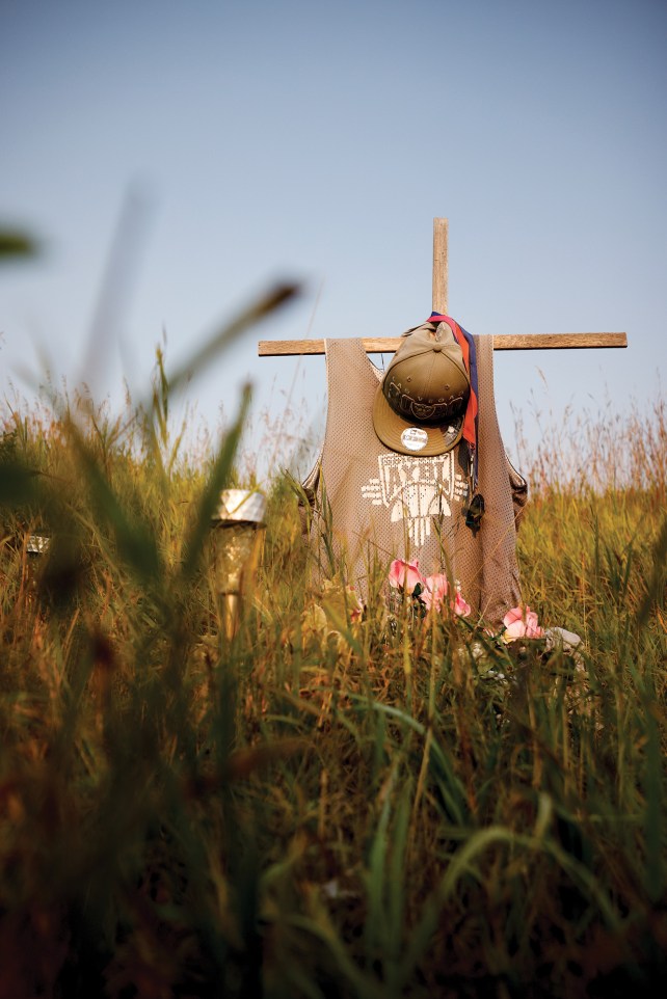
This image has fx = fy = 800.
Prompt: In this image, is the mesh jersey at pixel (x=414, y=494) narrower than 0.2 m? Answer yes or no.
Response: No.

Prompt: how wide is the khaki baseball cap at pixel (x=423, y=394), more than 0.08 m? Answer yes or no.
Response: Yes.

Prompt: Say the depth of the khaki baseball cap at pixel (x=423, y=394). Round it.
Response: 1.6 m.

